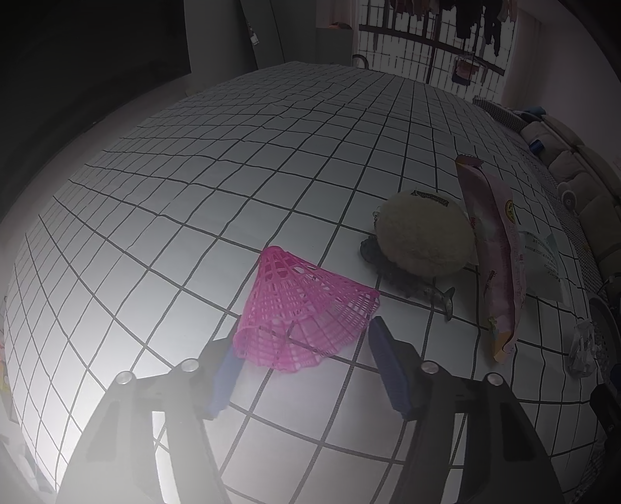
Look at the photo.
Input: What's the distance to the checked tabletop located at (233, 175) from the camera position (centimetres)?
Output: 21.4 cm.
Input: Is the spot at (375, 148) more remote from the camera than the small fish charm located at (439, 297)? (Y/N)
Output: Y.
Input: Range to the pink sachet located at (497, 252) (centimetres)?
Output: 10.9 cm.
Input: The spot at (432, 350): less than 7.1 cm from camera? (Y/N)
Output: N.
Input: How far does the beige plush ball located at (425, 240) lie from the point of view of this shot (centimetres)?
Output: 11.5 cm.
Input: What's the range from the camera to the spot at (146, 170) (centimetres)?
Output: 23.4 cm.
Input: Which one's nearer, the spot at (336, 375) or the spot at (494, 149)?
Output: The spot at (336, 375).
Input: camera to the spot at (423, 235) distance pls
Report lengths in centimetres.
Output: 11.6 cm.
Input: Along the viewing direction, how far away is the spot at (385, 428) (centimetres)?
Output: 9.5 cm.
